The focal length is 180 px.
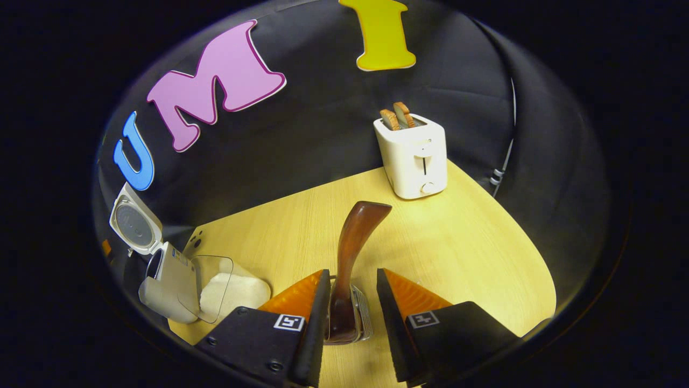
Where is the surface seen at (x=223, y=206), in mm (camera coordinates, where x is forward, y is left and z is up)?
(525, 457, -30)

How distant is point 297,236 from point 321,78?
416 millimetres

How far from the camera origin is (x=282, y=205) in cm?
51.8

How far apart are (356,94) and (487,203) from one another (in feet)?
1.331

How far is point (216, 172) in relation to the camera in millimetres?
401

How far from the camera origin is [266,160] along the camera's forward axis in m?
0.425

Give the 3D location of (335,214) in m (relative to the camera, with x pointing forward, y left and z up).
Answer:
(0.414, 0.025, -0.042)

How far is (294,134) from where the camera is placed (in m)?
0.389

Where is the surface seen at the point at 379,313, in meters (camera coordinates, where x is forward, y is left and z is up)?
(0.198, -0.049, -0.191)

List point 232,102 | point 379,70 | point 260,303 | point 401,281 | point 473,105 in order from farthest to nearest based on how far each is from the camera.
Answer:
point 473,105 > point 379,70 > point 232,102 > point 260,303 > point 401,281

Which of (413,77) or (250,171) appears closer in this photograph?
(413,77)

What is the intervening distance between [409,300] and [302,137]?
0.427 metres

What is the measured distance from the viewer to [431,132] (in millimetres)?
266

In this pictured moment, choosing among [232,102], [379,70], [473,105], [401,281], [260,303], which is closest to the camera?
[401,281]

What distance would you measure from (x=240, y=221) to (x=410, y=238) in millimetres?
544

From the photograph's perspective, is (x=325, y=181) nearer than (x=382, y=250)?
No

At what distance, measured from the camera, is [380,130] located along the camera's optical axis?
0.328m

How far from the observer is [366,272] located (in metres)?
0.265

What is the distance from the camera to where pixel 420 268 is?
0.783ft

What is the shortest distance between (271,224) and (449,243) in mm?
443

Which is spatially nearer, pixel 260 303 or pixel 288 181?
pixel 260 303

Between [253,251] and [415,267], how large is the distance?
0.389 meters

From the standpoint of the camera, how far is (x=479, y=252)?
21.3 centimetres
